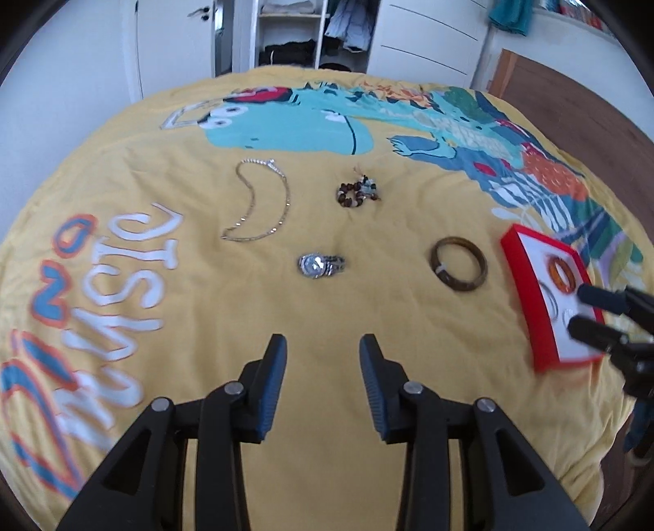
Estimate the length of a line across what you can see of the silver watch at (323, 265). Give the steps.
Physical span ~ 4.5 cm
Opposite edges: (298, 265), (344, 265)
Span in pixels = 344 - 298 = 46 px
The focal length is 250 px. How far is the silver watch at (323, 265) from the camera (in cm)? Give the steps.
Depth = focal length * physical span / span in pixels = 250 * 4.5 / 46 = 24.5 cm
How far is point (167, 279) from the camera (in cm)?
20.6
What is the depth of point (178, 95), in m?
0.597
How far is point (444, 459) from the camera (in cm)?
4.6
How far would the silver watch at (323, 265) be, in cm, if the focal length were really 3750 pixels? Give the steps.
Depth = focal length * physical span / span in pixels = 3750 * 4.5 / 46 = 366.8 cm
